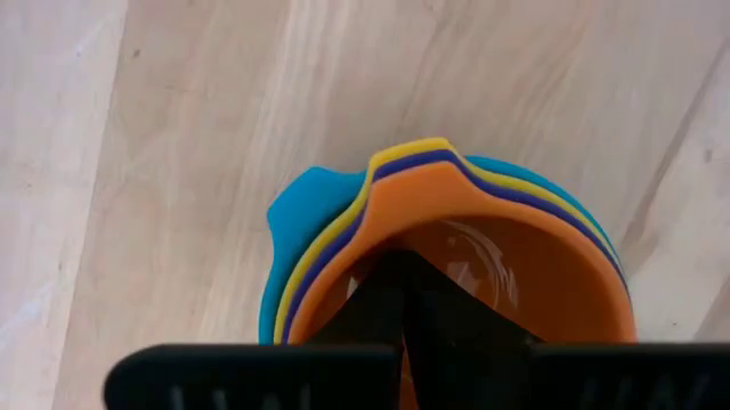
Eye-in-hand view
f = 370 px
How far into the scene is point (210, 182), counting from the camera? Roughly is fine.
12 cm.
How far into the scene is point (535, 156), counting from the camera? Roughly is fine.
13 cm.
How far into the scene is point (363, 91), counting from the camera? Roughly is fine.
12 cm.
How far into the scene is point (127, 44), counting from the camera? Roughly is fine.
11 cm.
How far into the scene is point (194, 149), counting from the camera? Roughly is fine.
12 cm.
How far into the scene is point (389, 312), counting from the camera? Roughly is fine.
7 cm.
